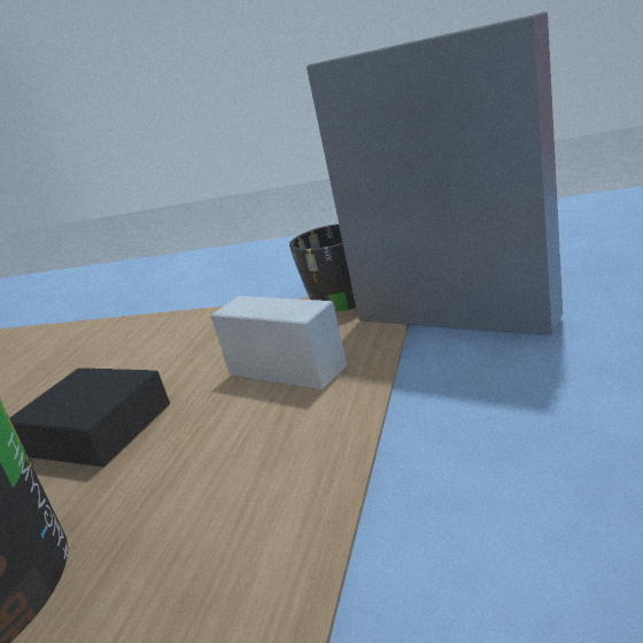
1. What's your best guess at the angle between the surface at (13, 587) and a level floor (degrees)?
~89°
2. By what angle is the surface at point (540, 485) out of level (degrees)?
~0°
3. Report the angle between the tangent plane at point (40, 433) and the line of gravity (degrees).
~0°
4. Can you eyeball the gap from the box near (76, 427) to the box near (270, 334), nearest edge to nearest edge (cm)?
~3.8 centimeters
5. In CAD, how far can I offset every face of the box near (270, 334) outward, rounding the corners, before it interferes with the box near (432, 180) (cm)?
~5.2 centimeters
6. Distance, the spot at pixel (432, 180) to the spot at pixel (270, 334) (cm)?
~11.7 centimeters
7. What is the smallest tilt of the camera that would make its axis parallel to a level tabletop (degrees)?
~24°
